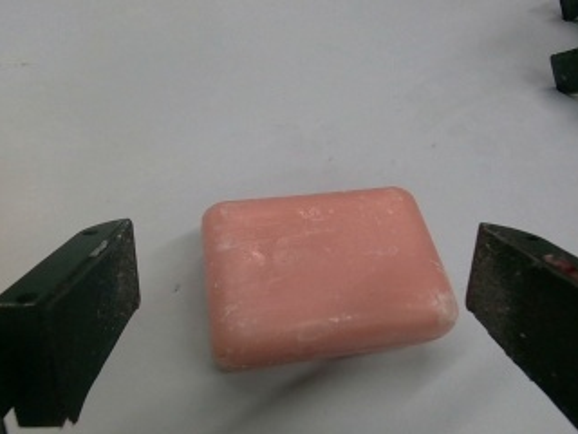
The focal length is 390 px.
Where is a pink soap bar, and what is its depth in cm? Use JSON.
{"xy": [329, 284], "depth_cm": 11.7}
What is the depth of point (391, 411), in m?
0.125
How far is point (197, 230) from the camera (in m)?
0.156
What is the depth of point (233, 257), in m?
0.120
